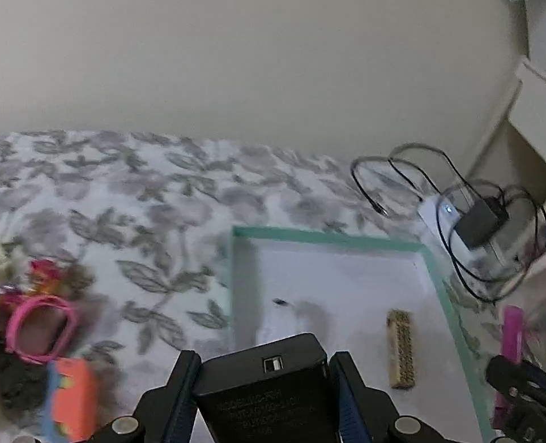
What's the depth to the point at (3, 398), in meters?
about 0.176 metres
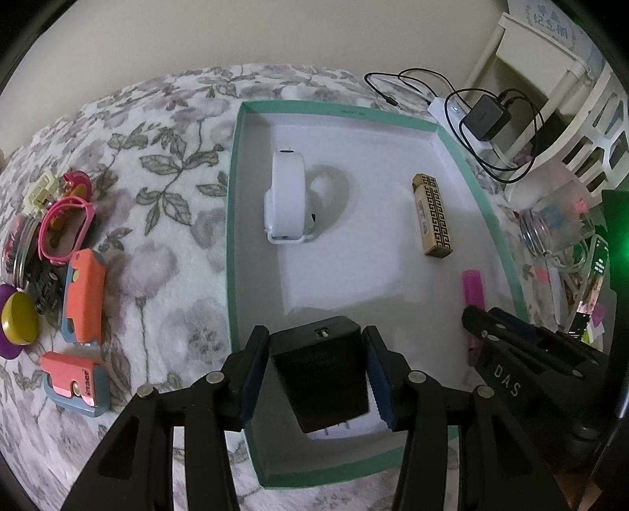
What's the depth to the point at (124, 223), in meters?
about 0.153 metres
